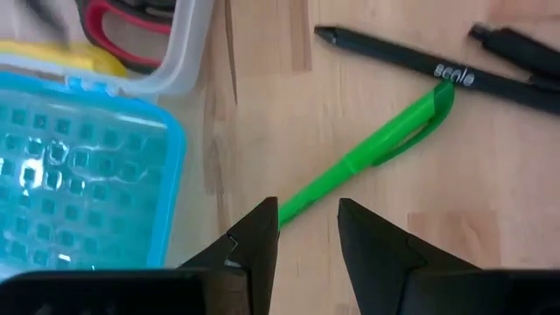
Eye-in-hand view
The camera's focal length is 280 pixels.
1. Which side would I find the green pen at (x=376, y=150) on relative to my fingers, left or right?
right
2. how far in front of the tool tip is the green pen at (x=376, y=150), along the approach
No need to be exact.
4 centimetres
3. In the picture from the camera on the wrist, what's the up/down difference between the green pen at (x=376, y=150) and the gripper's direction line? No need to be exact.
up by 1 centimetre
